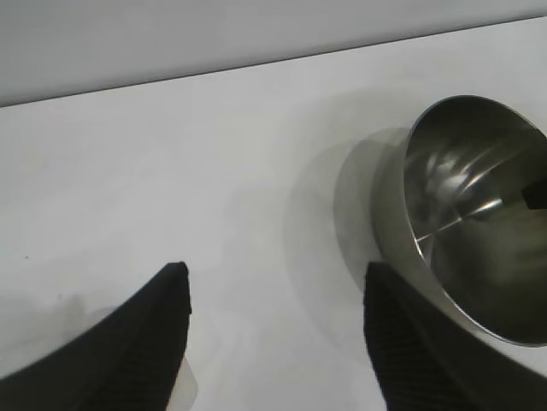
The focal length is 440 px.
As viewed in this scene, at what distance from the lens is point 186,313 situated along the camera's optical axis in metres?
0.12

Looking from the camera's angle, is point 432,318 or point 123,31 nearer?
point 432,318

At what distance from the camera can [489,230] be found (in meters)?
0.42

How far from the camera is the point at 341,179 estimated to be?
0.44 metres

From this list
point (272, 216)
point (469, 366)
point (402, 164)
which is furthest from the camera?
point (272, 216)

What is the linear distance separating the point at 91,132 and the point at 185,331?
284 millimetres

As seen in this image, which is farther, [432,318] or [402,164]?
[402,164]

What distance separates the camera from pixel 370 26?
1.621ft

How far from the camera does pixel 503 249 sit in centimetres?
40.8

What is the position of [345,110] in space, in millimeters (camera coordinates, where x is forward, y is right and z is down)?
(471, 71, -88)

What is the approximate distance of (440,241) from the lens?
41.8 cm

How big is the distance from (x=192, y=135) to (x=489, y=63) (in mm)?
422

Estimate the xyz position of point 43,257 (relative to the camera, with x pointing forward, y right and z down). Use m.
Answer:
(0.313, -0.166, 0.045)

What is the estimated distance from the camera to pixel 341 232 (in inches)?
16.48

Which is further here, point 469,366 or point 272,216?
point 272,216

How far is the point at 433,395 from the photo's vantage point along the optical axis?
0.08m

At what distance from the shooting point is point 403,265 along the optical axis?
0.34 meters

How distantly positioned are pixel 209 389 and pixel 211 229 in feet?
0.40

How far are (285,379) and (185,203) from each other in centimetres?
16.3

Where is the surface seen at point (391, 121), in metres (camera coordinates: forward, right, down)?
(0.492, 0.124, -0.081)

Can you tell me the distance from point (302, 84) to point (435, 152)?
0.15 metres

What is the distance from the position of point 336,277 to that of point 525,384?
0.34 meters

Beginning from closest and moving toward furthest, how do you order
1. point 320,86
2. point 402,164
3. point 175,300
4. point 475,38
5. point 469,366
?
point 469,366 < point 175,300 < point 402,164 < point 320,86 < point 475,38
